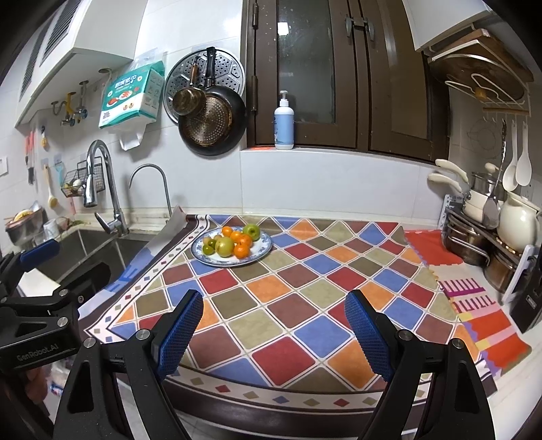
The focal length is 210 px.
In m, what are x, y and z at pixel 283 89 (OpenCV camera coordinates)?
(0.031, -0.472, 0.571)

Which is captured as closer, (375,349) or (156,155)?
(375,349)

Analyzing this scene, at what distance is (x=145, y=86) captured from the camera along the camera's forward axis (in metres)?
0.43

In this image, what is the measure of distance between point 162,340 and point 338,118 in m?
0.71

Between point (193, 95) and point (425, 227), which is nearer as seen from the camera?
point (193, 95)

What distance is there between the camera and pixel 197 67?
46.8 centimetres

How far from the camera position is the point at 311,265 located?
1.587ft

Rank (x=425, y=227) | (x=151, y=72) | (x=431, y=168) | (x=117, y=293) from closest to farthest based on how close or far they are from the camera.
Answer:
(x=117, y=293) → (x=151, y=72) → (x=431, y=168) → (x=425, y=227)

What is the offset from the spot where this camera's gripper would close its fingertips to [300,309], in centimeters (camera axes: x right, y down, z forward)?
(4.6, 10.1, 22.8)

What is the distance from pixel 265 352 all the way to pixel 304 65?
0.78 meters

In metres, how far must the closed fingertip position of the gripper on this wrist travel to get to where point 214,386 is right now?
0.20

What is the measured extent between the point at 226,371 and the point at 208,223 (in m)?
0.52

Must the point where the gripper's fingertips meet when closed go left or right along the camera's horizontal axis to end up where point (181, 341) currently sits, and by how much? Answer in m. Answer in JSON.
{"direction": "left", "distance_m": 0.042}

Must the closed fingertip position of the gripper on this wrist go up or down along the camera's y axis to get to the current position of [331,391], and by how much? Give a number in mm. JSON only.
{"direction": "down", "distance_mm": 169}

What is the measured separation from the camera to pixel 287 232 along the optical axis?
2.105ft

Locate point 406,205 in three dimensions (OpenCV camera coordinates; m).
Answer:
(0.453, -0.092, 0.605)

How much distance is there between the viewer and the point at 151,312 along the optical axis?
1.070ft

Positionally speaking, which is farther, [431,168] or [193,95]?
[431,168]

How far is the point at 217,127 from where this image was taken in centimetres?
53.2

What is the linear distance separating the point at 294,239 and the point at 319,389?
43.6 cm

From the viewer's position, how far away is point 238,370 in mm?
241

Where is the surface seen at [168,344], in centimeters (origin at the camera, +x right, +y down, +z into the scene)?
(-4.2, 4.4, 6.6)

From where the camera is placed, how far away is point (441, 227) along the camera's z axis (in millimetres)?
578

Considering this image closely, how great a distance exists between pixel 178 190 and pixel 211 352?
1.908 feet

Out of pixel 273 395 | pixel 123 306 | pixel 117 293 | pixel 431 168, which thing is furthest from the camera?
pixel 431 168

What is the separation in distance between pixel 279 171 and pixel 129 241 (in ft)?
1.93

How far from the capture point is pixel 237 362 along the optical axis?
9.96 inches
